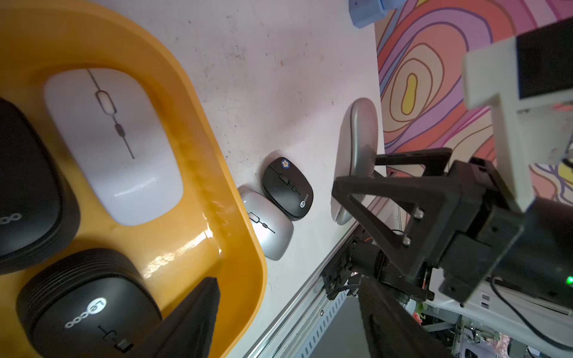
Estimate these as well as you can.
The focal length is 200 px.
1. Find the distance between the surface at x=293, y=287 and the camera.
It's about 32.3 centimeters away.
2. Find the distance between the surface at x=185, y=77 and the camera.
It's about 13.2 centimeters away.
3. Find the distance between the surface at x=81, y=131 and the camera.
It's about 12.9 centimeters away.
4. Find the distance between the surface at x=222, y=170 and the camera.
It's about 15.6 centimeters away.
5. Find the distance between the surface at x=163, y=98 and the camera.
It's about 16.5 centimeters away.
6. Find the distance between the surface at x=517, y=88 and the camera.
It's about 11.2 centimeters away.
